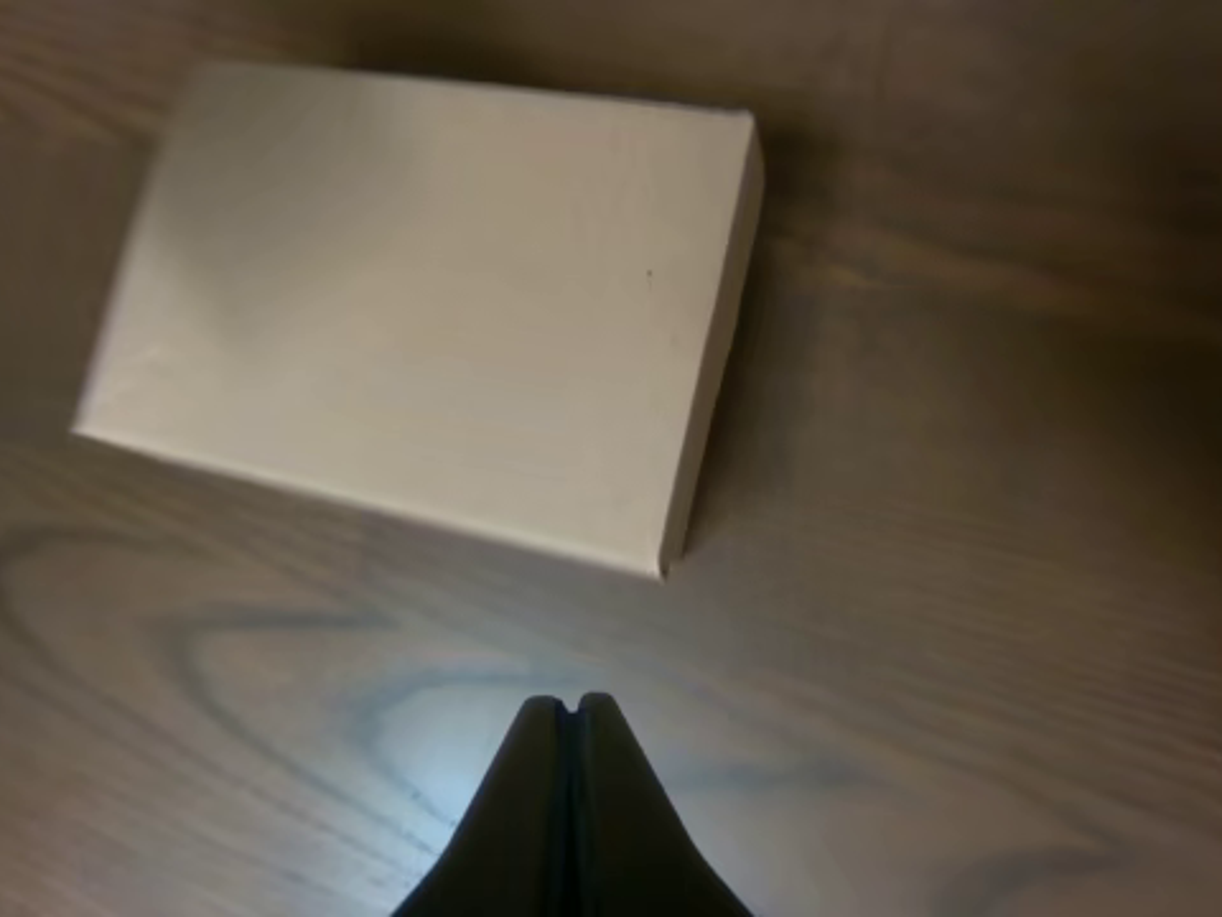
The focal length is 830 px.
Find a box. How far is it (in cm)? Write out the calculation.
Location: (421, 329)
Endpoints: (373, 507), (475, 84)
Apparent size = √((475 − 373)² + (507 − 84)²) = 435 px
Real size ≈ 13.5 cm
Depth = focal length × real size ÷ apparent size = 830 × 13.5 ÷ 435 = 25.8 cm
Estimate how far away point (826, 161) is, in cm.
33.5
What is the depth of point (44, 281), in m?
0.41
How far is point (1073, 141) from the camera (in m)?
0.32
